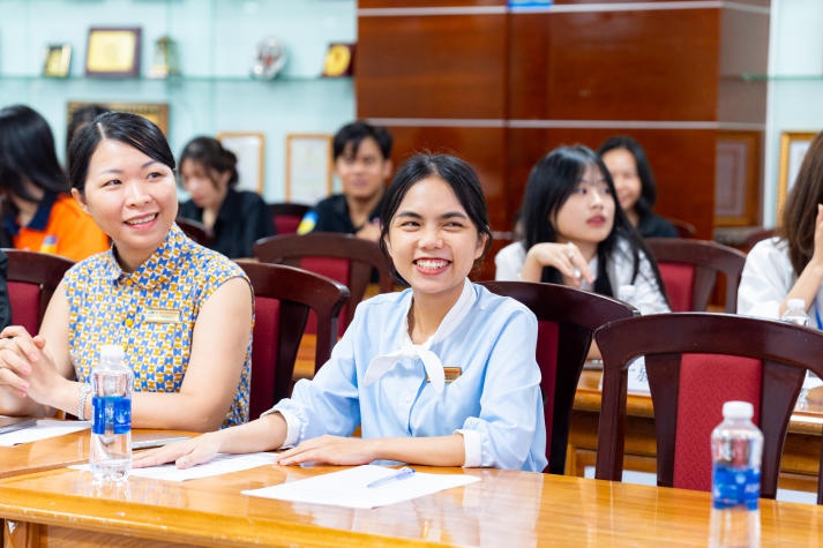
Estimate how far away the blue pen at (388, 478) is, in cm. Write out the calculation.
Edge pixels: (367, 486), (414, 470)
Physical span across the view ≈ 8.1 cm
Span in pixels = √((414 - 367)² + (486 - 470)²) = 50 px
Focal length ≈ 1820 px
Depth = focal length × physical span / span in pixels = 1820 × 8.1 / 50 = 294.8 cm
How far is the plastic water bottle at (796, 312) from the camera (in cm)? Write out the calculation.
Edge pixels: (795, 298), (795, 324)
Physical span across the view ≈ 6.4 cm
Span in pixels = 324 - 298 = 26 px
Depth = focal length × physical span / span in pixels = 1820 × 6.4 / 26 = 448.0 cm
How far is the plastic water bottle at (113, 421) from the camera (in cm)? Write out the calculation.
Edge pixels: (112, 345), (110, 480)
Physical span across the view ≈ 21.6 cm
Span in pixels = √((112 - 110)² + (480 - 345)²) = 135 px
Depth = focal length × physical span / span in pixels = 1820 × 21.6 / 135 = 291.2 cm
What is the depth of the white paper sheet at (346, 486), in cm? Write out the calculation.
Edge pixels: (246, 490), (451, 489)
Physical span across the view ≈ 31.5 cm
Span in pixels = √((451 - 246)² + (490 - 489)²) = 205 px
Depth = focal length × physical span / span in pixels = 1820 × 31.5 / 205 = 279.7 cm
